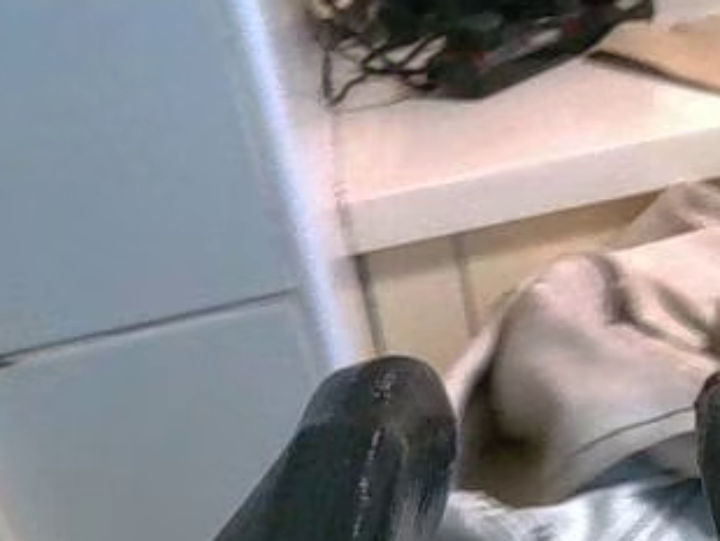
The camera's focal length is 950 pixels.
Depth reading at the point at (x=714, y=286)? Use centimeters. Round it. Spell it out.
forty-two centimetres

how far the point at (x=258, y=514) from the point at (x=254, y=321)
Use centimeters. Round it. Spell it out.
twenty-two centimetres

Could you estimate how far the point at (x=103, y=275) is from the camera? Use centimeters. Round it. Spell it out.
twenty-eight centimetres

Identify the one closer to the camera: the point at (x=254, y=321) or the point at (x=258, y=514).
the point at (x=258, y=514)

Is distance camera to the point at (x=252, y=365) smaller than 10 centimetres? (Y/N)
N

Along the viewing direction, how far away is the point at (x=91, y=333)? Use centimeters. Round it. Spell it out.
twenty-nine centimetres

